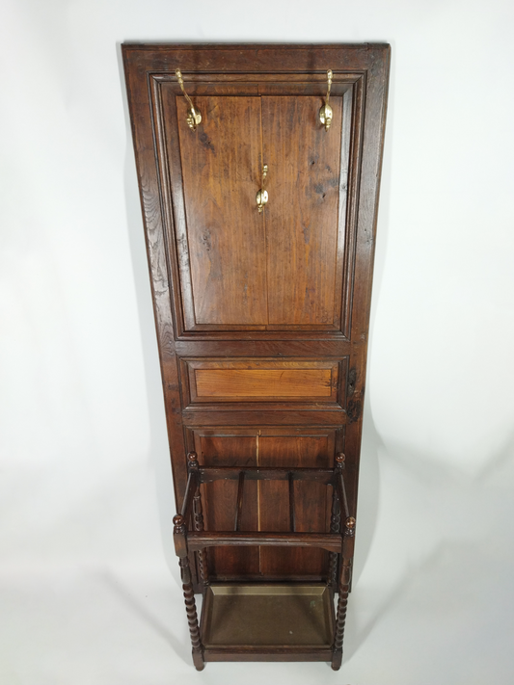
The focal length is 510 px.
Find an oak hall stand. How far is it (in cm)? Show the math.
Position in the image: (262, 324)
Edge pixels: (257, 49), (267, 656)
Span in pixels = sqrt((267 - 257)^2 + (656 - 49)^2) = 607 px
Real span ≈ 175.4 cm
Distance from the camera = focal length * real span / span in pixels = 510 * 175.4 / 607 = 147.4 cm
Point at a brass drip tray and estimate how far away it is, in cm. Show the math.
Position in the image: (268, 616)
Edge pixels: (202, 616), (333, 615)
Span in pixels = sqrt((333 - 202)^2 + (616 - 615)^2) = 131 px
Real span ≈ 44.0 cm
Distance from the camera = focal length * real span / span in pixels = 510 * 44.0 / 131 = 171.3 cm
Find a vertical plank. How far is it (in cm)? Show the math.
Position in the image: (301, 210)
Edge pixels: (299, 98), (303, 324)
Span in pixels = sqrt((303 - 299)^2 + (324 - 98)^2) = 226 px
Real span ≈ 61.9 cm
Distance from the camera = focal length * real span / span in pixels = 510 * 61.9 / 226 = 139.7 cm
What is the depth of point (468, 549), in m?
1.769
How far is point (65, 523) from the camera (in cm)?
180.2
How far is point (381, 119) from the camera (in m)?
1.312
